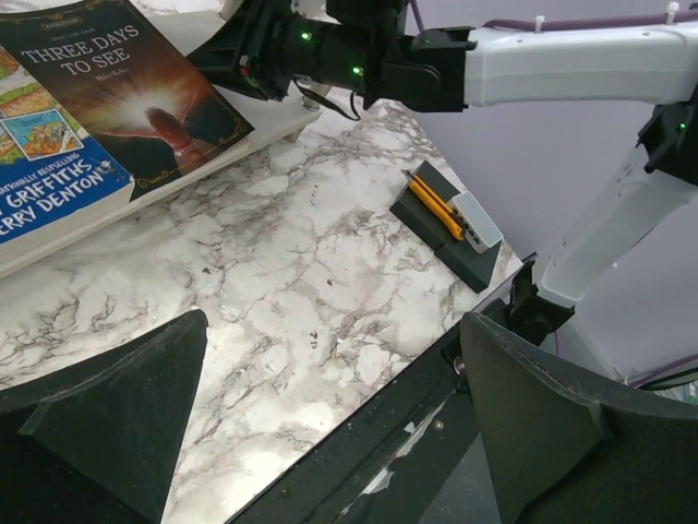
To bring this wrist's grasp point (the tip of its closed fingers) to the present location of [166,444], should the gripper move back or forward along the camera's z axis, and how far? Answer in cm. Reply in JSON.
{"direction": "back", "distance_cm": 3.3}

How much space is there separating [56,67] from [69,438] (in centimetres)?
42.8

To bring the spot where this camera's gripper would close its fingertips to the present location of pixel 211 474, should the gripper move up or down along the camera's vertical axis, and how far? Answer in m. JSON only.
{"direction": "down", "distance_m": 0.155}

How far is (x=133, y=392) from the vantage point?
0.10 meters

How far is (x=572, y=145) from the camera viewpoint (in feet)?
2.49

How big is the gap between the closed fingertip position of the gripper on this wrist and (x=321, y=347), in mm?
341

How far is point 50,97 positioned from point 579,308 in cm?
87.2

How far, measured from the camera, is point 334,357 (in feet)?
1.59

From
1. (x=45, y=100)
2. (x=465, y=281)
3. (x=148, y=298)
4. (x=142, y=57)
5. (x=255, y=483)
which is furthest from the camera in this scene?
(x=465, y=281)

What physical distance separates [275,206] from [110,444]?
476 mm

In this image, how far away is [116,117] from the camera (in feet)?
1.28

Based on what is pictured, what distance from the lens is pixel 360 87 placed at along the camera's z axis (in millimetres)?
388

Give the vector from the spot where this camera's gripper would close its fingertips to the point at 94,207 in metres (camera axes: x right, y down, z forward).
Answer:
(-0.185, -0.063, 0.165)

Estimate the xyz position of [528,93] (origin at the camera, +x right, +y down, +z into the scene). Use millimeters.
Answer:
(151, -149, 365)

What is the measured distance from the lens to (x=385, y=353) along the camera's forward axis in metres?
0.53

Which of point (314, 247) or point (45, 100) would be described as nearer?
point (45, 100)

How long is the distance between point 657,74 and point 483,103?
13.2 cm

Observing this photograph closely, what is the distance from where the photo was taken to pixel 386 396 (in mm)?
498

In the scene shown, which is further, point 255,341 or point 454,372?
point 454,372

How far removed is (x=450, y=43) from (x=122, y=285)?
362 mm

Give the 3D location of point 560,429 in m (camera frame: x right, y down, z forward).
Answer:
(0.039, 0.030, 0.079)

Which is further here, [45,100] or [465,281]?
[465,281]

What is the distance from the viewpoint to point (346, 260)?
57.1 cm

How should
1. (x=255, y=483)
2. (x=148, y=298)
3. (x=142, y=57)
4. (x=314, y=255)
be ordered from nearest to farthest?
(x=255, y=483)
(x=148, y=298)
(x=142, y=57)
(x=314, y=255)

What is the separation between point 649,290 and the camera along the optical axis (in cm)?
74.6

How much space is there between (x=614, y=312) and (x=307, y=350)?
0.63 metres

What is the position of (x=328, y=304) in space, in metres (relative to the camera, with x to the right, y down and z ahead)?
(-0.029, 0.044, 0.519)
